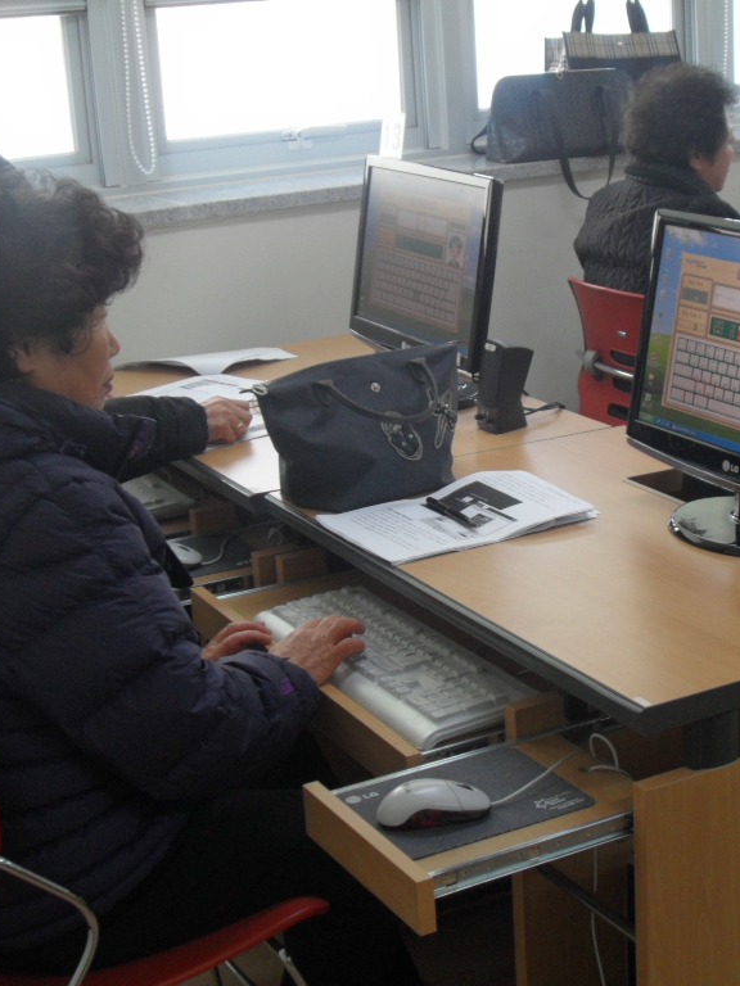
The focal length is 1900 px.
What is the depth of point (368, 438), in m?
2.454
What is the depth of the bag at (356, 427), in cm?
252.3
